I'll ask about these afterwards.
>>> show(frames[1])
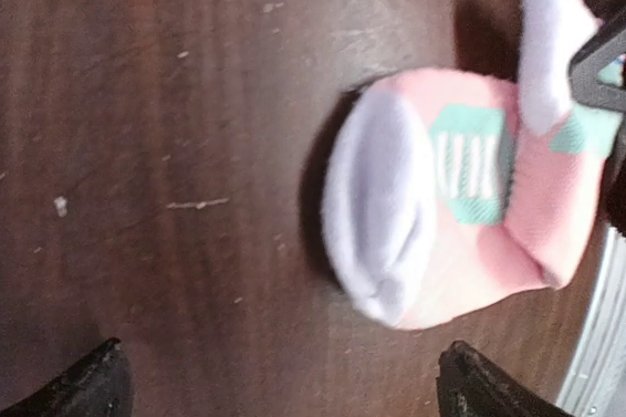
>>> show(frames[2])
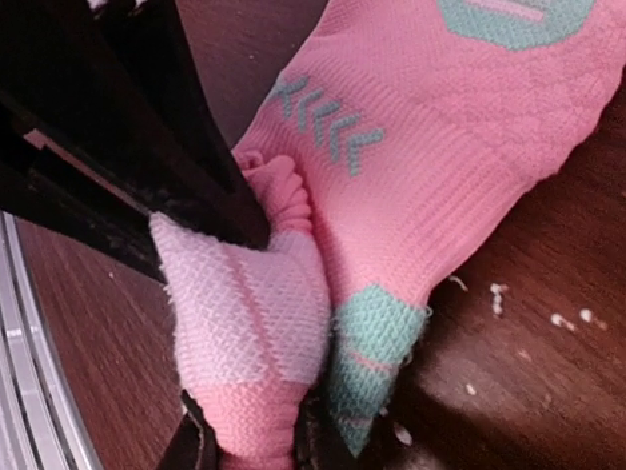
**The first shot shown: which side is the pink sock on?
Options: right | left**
right

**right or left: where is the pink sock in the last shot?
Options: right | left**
right

